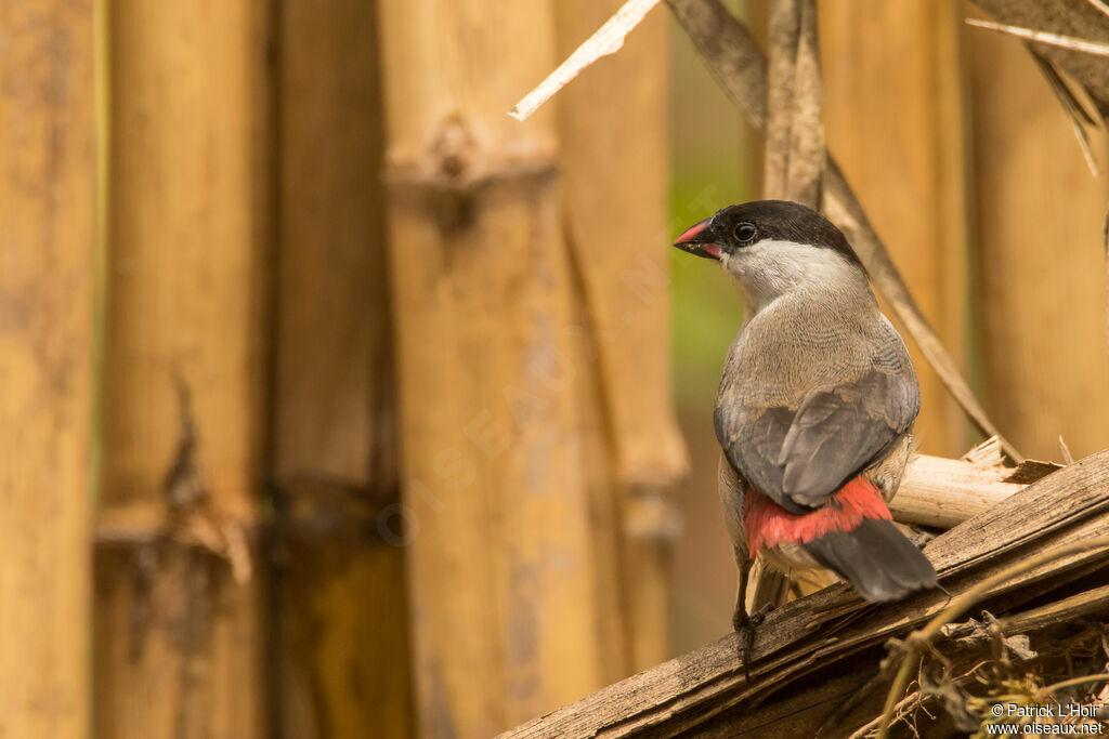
Operator: Estimate the bird at <811, 407>'s real width, not how big it looks in the image.
(a) 2.6 centimeters
(b) 3.9 centimeters
Robot: (b) 3.9 centimeters
Operator: Along the viewing direction, how far away is the bird at <811, 407>?
(a) 48.2 centimeters
(b) 30.5 centimeters
(c) 12.2 centimeters
(d) 19.3 centimeters
Robot: (b) 30.5 centimeters
